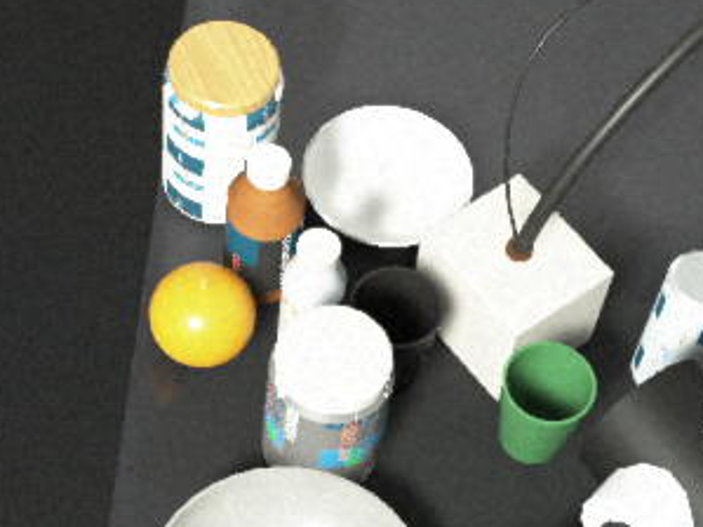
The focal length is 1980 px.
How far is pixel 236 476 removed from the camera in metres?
1.362

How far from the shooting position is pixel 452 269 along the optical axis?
142.1cm

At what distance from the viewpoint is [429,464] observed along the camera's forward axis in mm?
1437

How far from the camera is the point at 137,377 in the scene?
1.458 m

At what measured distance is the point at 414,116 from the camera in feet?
5.174

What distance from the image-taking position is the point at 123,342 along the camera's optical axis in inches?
100.82

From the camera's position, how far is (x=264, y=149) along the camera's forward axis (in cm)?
140.1

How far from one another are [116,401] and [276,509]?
1.157m

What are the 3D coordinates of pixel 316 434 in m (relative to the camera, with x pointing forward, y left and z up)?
(1.334, 0.024, -0.115)

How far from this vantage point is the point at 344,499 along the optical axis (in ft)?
4.512

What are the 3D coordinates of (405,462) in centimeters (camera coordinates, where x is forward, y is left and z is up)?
(143.7, -3.9, -14.5)
